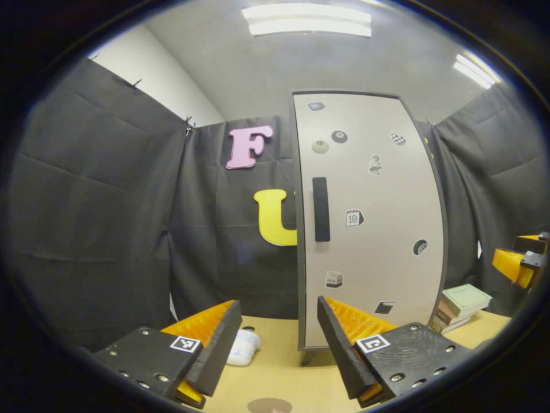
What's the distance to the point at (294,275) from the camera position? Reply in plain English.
In camera coordinates, the point at (294,275) has a depth of 26.7 in.
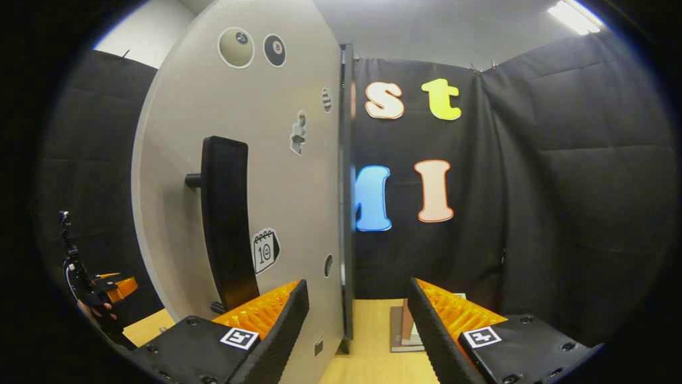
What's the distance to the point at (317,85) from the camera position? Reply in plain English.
In camera coordinates, the point at (317,85) has a depth of 11.2 in.
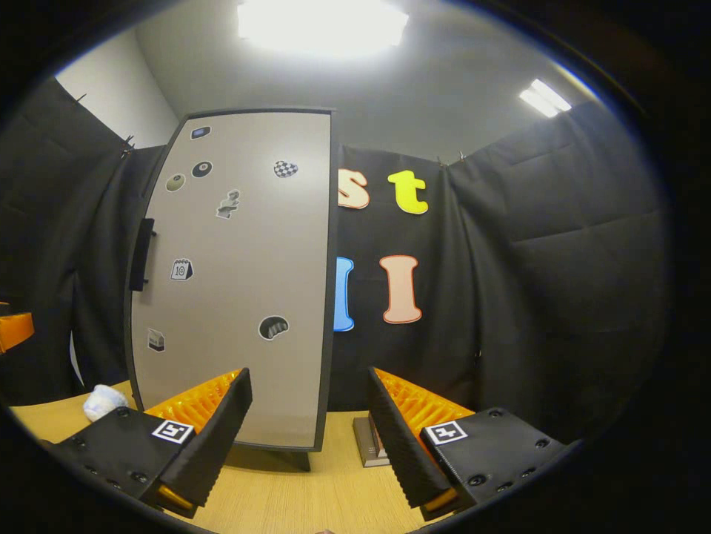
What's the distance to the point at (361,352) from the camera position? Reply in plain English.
In camera coordinates, the point at (361,352) has a depth of 38.1 in.
